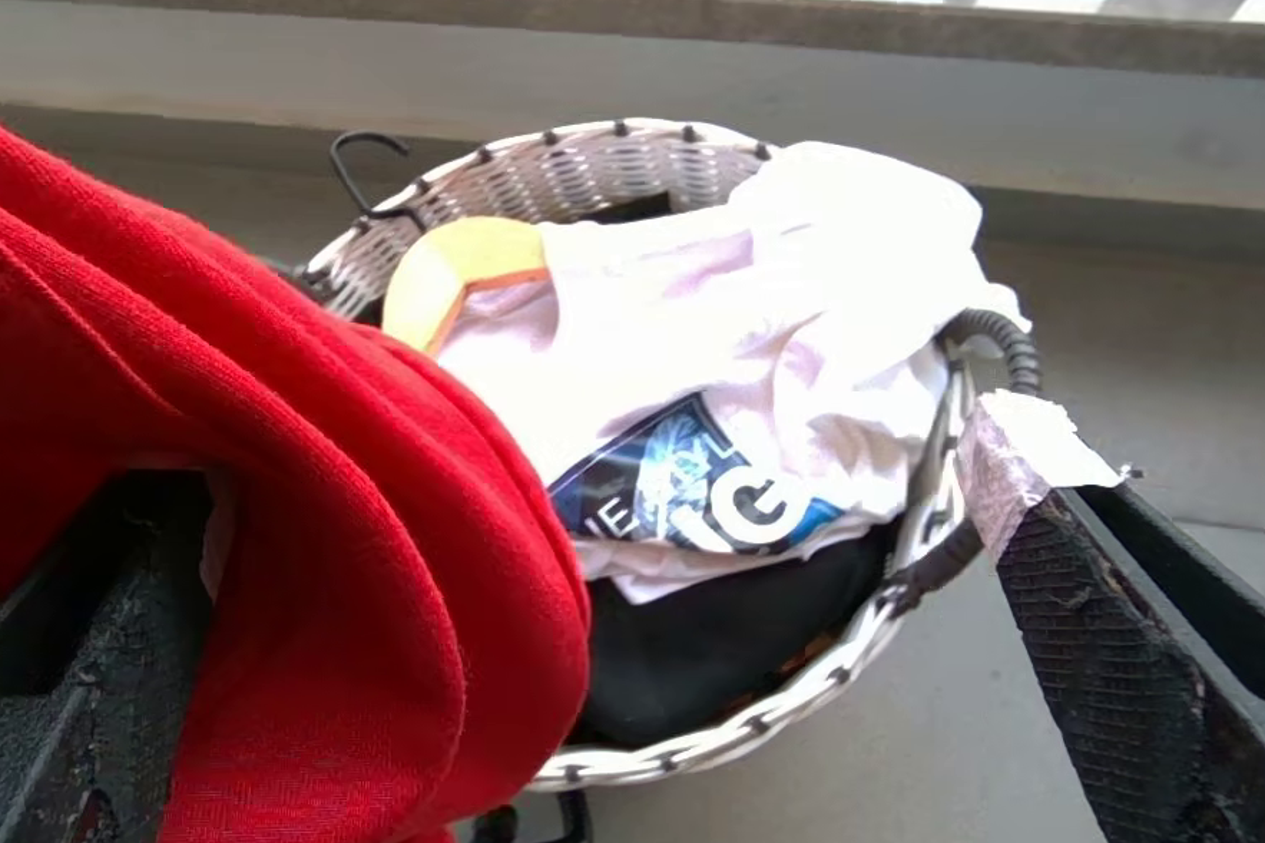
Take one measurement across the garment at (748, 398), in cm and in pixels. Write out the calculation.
True span ≈ 18.5 cm
Edge pixels: (689, 212), (799, 556)
Span in the image = √((799 − 689)² + (556 − 212)²) = 361 px
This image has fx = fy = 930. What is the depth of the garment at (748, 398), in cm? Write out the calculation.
Depth = focal length × true span / span in the image = 930 × 18.5 / 361 = 47.7 cm
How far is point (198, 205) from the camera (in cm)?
96.8
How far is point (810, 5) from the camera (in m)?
0.608
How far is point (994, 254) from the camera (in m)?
0.829
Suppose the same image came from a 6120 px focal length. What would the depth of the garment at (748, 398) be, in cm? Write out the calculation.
Depth = focal length × true span / span in the image = 6120 × 18.5 / 361 = 313.6 cm
